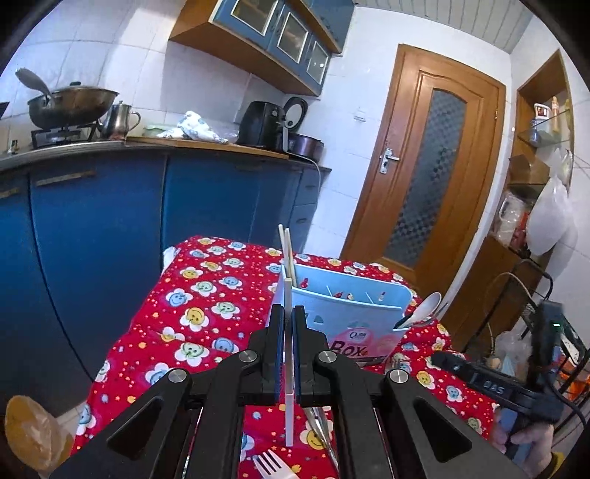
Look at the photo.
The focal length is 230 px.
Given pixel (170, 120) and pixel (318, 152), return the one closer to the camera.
pixel (170, 120)
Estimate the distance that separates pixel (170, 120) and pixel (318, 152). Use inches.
approx. 37.4 inches
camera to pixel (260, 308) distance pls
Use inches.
approx. 13.7 inches
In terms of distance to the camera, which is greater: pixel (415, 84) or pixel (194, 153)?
pixel (415, 84)
